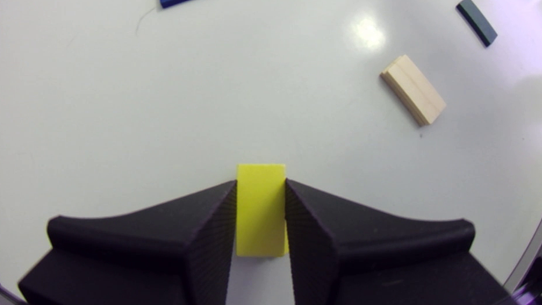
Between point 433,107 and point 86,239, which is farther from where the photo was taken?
point 433,107

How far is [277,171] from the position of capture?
0.133m

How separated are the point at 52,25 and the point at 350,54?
22.7 centimetres

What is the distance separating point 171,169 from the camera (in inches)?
5.15

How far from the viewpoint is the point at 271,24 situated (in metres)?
0.141

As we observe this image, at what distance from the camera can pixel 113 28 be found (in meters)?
0.139

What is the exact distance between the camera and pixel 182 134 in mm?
133

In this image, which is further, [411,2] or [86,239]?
[411,2]

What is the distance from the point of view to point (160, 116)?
13.4cm

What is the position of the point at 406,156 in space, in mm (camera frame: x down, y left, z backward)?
(4, -76, -134)

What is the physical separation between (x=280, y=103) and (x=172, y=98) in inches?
2.33

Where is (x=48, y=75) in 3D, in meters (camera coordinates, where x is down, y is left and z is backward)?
(-0.050, 0.161, -0.135)

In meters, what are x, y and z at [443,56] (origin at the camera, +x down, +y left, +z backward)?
(-0.060, -0.118, -0.142)

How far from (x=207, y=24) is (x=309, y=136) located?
3.49 inches

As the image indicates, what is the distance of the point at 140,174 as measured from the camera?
0.130 meters

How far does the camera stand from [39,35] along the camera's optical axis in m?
0.138

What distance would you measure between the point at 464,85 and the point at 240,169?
0.157 metres

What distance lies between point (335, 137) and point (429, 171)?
6.2 cm

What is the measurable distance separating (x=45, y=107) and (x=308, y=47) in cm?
18.2

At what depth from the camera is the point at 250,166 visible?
0.132 metres
